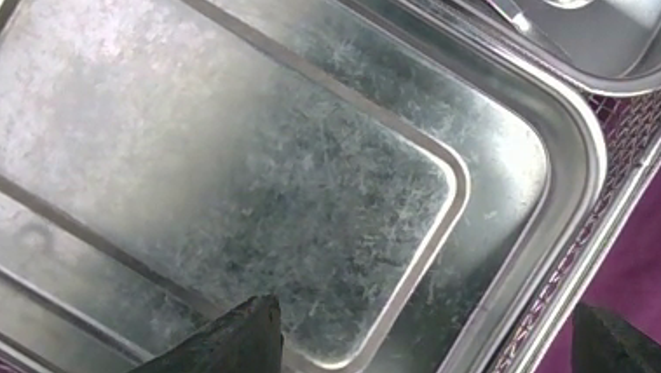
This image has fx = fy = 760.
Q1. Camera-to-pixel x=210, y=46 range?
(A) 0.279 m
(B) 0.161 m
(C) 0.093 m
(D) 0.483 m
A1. A

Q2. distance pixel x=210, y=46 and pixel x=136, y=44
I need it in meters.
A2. 0.026 m.

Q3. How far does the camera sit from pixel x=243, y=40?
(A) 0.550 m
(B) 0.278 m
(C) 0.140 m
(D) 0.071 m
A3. B

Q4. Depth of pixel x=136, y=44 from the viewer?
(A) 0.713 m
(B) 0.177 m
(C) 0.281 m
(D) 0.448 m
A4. C

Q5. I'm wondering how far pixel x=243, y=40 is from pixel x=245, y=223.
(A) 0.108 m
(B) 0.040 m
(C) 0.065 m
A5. C

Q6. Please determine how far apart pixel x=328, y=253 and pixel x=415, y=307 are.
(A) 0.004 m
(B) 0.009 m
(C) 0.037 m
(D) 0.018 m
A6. C

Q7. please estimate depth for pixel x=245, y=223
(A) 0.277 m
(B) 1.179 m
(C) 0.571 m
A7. A

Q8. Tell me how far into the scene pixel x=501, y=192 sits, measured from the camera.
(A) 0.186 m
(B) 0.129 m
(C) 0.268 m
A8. C

